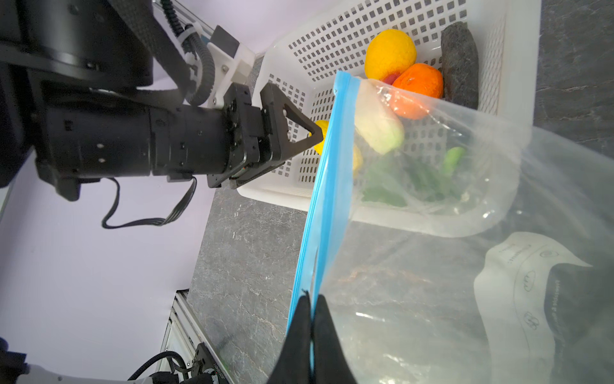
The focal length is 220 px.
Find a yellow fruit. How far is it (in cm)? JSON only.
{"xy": [391, 51], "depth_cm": 26.0}
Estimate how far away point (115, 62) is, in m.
0.120
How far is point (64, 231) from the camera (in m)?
0.495
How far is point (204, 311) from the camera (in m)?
0.541
